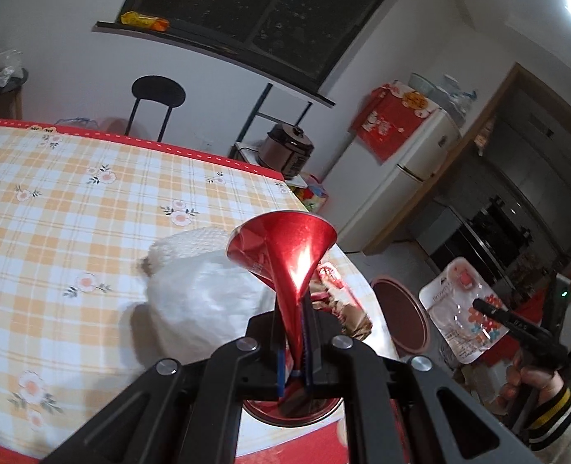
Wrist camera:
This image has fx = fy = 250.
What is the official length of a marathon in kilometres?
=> 42.195 kilometres
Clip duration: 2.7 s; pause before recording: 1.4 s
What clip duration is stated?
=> 2.7 s
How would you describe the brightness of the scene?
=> The scene is fairly well lit, with the pale table and walls clearly visible.
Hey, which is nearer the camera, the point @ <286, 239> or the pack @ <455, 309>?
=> point @ <286, 239>
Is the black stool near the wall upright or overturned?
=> The black stool is standing upright.
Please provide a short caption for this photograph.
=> Gripper holding a shiny red object above a table
